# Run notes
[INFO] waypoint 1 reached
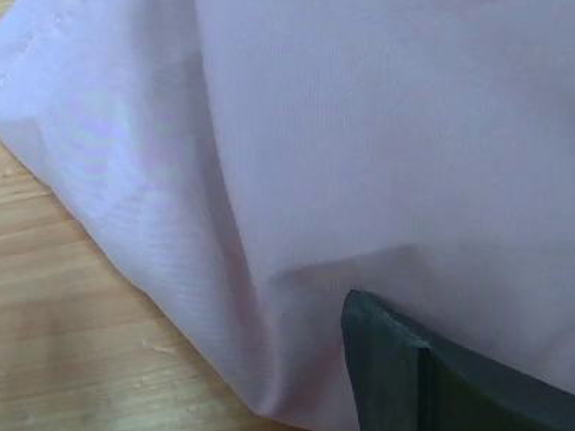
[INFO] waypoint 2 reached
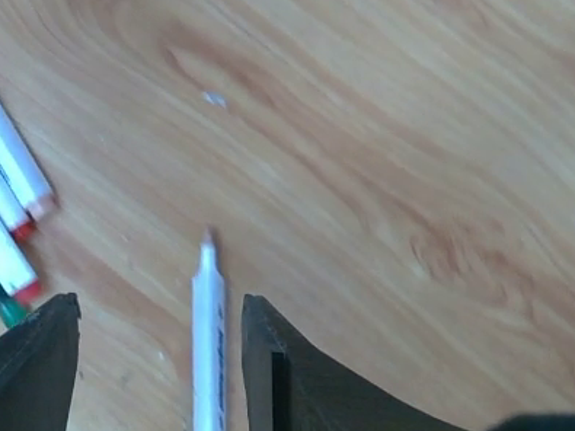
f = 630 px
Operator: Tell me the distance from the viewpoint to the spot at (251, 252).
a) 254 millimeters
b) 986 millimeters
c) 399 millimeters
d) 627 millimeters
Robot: a
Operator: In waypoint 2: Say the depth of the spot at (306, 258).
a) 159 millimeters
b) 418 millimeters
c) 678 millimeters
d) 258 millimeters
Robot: d
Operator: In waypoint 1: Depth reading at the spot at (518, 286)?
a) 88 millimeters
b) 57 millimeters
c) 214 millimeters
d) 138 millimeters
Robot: d
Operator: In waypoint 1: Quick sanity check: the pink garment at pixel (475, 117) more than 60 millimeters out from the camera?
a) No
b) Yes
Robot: b
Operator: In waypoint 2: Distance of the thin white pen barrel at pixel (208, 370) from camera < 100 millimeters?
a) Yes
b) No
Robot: b
